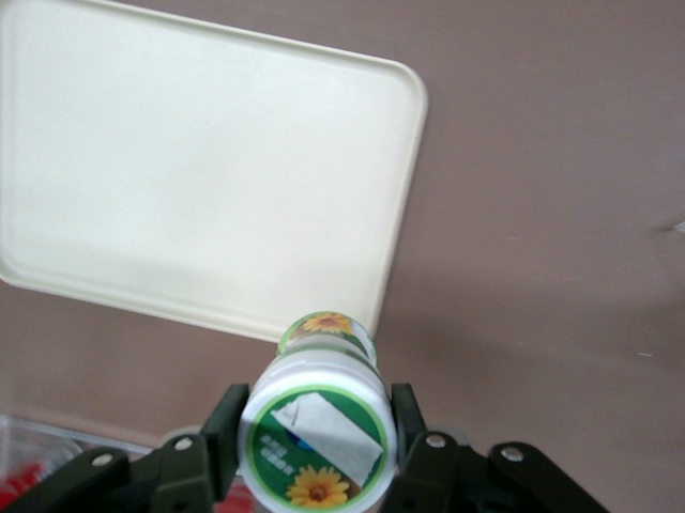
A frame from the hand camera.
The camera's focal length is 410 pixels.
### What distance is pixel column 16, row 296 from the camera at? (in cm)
About 41 cm from the camera.

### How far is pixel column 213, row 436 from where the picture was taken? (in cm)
Maybe 11 cm.

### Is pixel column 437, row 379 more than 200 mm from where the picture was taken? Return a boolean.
True

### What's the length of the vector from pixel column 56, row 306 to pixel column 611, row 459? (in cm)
59 cm

